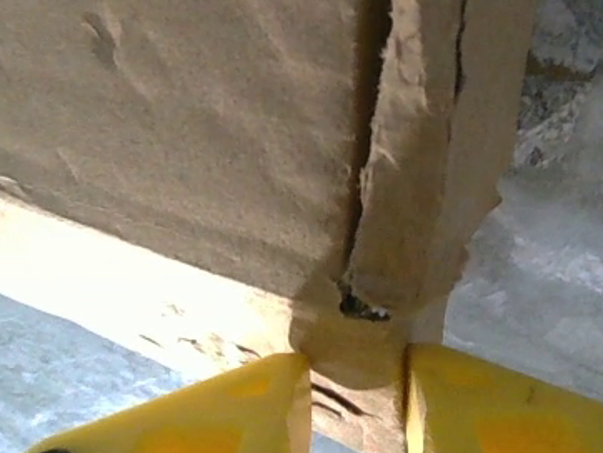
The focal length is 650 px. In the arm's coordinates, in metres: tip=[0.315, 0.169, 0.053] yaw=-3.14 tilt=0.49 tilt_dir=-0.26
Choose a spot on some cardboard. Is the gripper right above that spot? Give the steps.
Cardboard: at (127, 5)
Spot straight below the gripper: (357, 378)
Error right in the picture ≈ -0.031 m
Error up in the picture ≈ 0.052 m
Picture right, in the arm's axes = (cos(yaw), sin(yaw)) = (cos(-3.14), sin(-3.14)) = (-1.000, -0.002)
Picture up, in the arm's axes = (-sin(yaw), cos(yaw)) = (0.002, -1.000)
Move = error right × picture right + error up × picture up = -0.031 × (-1.000, -0.002) + 0.052 × (0.002, -1.000) = (0.031, -0.052) m
New position = tip + move = (0.315, 0.169) + (0.031, -0.052) = (0.346, 0.117) m
Length of the move = √(0.031² + (-0.052)²) = 0.061 m
Lined up (within 0.02 m)? 0.061 ≥ 0.02, so no
